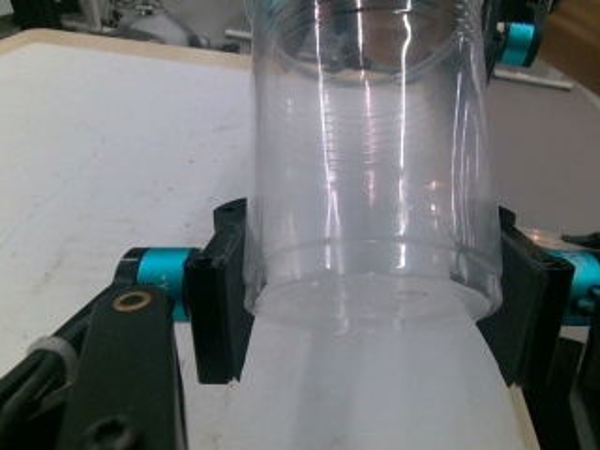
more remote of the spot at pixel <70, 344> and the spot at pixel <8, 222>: spot at pixel <8, 222>
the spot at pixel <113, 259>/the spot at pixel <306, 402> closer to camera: spot at pixel <306, 402>
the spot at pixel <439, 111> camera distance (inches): 3.4
